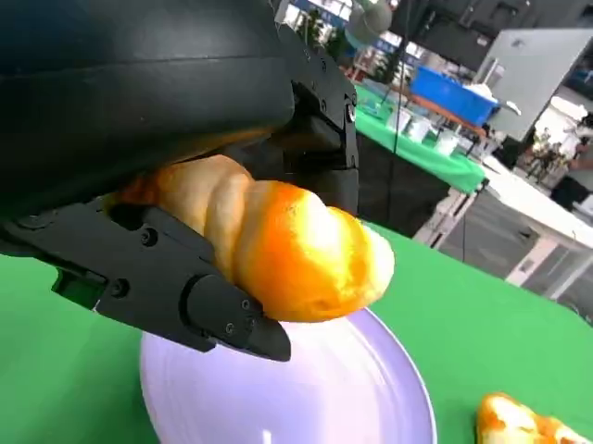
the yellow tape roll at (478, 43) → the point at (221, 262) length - yellow tape roll not found
